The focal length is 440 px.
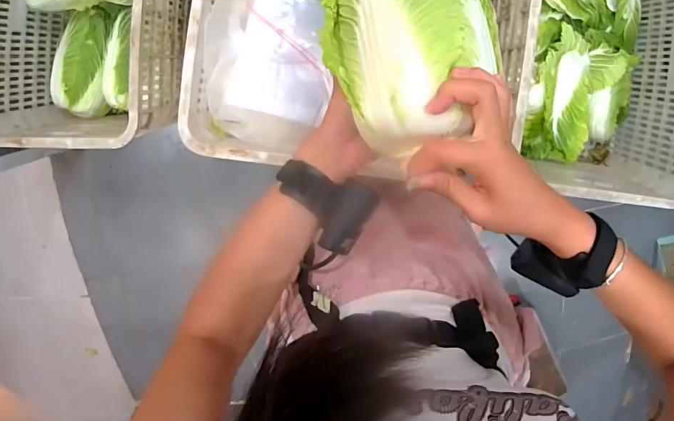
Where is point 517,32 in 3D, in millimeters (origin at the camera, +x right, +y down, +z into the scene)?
(317, -318, 698)

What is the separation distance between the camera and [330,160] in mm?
427

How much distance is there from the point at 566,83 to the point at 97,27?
1.103 m

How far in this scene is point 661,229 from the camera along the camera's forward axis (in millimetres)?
1407

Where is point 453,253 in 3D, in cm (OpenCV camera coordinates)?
(14.4, 5.4, 53.7)

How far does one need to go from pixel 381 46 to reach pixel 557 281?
0.834ft

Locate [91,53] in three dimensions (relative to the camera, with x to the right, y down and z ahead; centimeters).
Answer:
(-57.2, -34.4, 85.5)

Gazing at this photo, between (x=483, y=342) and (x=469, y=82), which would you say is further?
(x=483, y=342)

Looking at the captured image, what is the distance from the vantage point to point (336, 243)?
409 mm

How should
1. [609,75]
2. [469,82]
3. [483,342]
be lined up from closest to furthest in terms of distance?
[469,82]
[483,342]
[609,75]

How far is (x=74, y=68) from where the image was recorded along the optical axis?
0.846 m

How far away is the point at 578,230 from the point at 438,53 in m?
0.172

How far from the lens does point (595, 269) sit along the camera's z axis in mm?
300

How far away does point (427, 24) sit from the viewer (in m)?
0.297

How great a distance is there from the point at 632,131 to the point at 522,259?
0.780 metres

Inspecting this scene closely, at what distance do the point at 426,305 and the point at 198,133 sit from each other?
0.464m

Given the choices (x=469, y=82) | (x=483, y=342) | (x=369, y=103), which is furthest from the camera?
(x=483, y=342)

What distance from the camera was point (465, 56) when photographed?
297 millimetres

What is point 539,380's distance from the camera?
1.482 metres

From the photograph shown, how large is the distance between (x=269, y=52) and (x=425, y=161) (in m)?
0.457

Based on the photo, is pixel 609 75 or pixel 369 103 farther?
pixel 609 75

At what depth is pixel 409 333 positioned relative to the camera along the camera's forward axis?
396 mm
